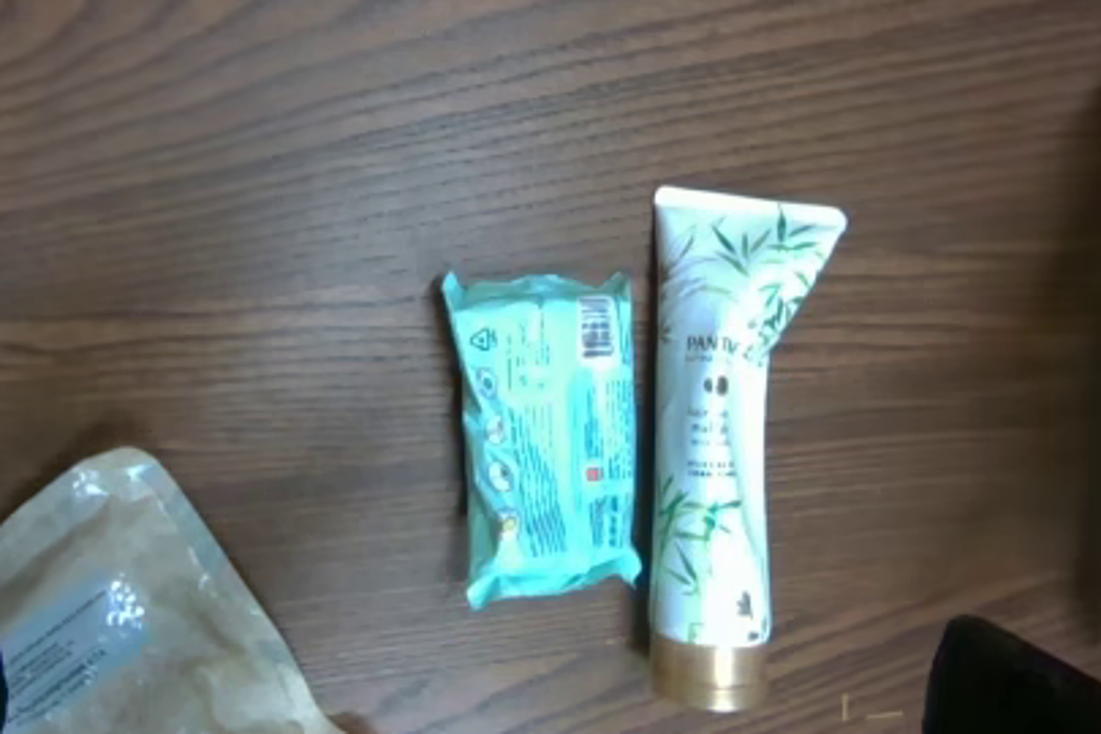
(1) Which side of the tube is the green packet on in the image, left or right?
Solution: left
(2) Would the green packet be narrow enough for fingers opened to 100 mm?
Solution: Yep.
